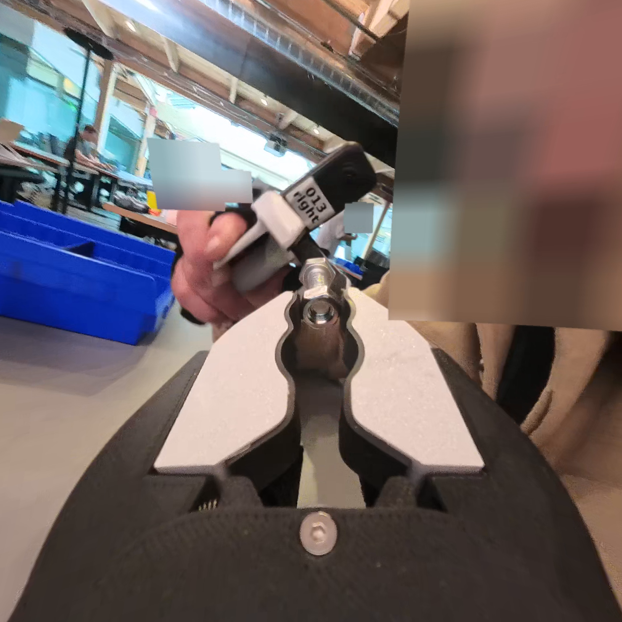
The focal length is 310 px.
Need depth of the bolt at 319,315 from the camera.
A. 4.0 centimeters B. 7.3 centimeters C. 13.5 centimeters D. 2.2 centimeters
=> C
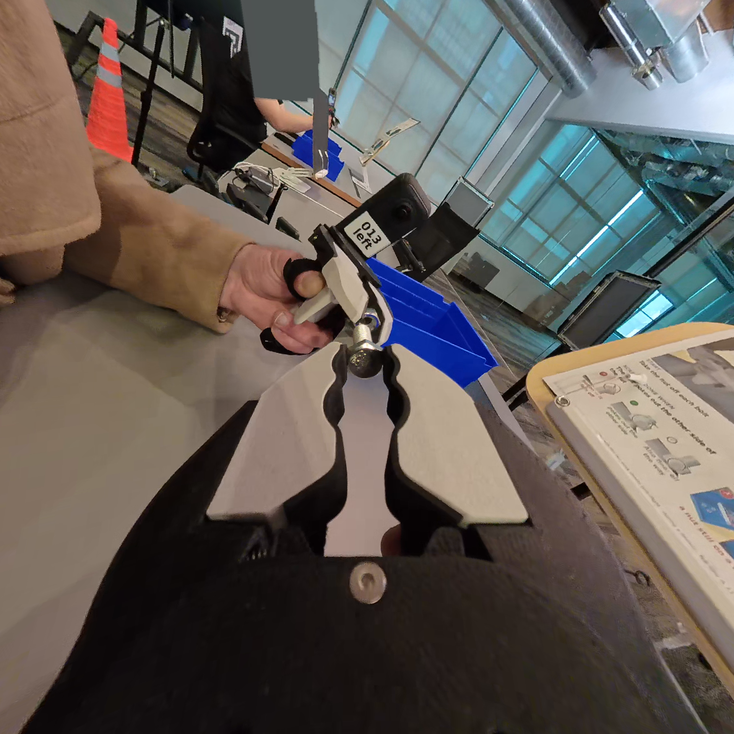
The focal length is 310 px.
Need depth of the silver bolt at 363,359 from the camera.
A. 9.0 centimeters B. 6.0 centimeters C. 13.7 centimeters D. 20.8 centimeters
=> C
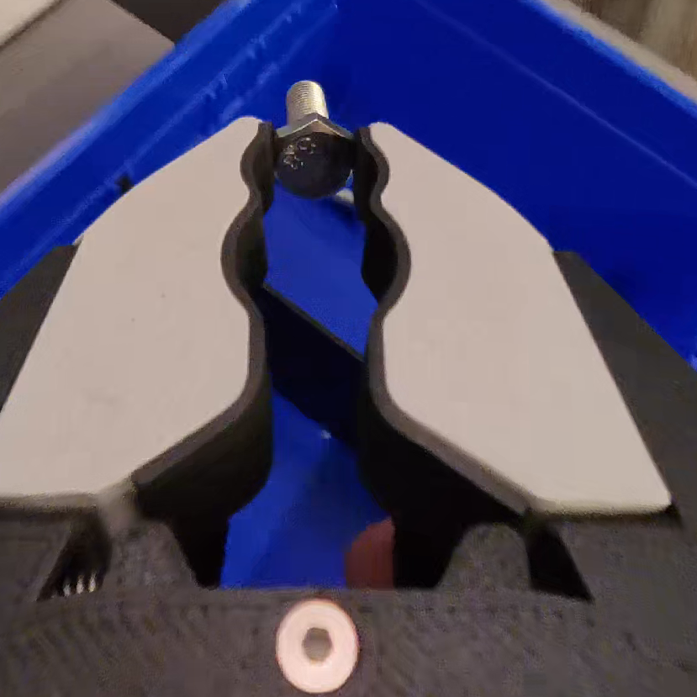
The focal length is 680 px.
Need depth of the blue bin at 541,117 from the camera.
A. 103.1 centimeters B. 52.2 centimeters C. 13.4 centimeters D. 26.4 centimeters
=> D
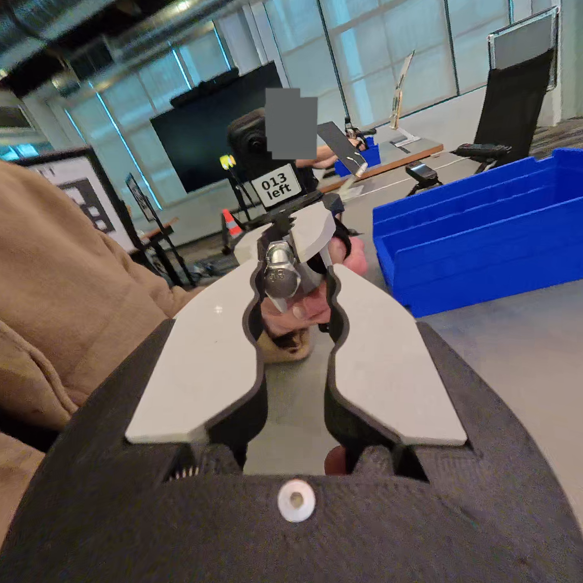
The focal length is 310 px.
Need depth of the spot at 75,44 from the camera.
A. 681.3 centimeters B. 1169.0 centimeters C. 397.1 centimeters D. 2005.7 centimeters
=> C
